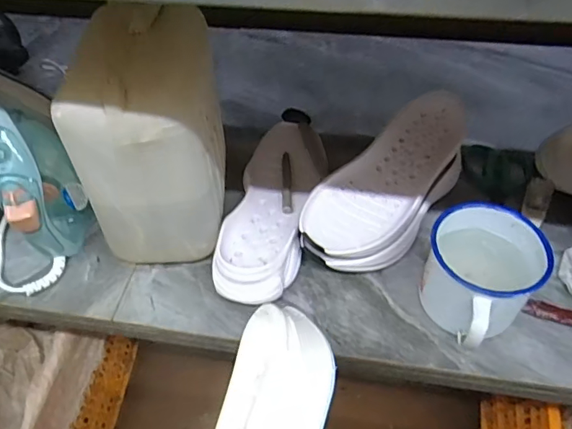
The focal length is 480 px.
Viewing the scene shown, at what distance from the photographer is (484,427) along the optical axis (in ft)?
3.941

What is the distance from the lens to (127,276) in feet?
1.834

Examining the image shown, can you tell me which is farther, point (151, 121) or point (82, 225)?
point (82, 225)

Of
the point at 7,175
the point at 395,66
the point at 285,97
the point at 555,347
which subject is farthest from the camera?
the point at 395,66

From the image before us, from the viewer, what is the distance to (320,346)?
0.328 meters

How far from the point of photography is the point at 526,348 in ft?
1.620

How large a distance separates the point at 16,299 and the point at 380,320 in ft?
1.325

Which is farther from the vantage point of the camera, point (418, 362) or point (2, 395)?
point (2, 395)

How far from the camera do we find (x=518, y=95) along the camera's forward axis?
0.817 meters

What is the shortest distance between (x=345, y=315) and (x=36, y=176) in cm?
34.4

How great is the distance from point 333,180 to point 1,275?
40.2 centimetres

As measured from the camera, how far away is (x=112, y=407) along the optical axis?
1.251m

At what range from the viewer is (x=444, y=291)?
0.493 metres

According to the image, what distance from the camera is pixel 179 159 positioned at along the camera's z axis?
0.439 m

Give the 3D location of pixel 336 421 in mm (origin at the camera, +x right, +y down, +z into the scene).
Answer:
(136, 556, 1303)

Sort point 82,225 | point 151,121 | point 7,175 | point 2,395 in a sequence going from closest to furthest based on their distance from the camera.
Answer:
1. point 151,121
2. point 7,175
3. point 82,225
4. point 2,395

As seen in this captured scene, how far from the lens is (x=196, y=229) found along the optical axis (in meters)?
0.522

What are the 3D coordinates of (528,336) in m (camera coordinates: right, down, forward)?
(0.247, 0.124, 0.500)

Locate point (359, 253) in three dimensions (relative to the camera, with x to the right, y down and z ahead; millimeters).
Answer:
(79, 42, 523)

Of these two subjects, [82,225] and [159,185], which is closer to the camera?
[159,185]

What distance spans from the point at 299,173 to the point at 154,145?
25.2 centimetres

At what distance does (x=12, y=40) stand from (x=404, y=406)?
4.049ft

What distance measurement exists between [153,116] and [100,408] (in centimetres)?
102.6
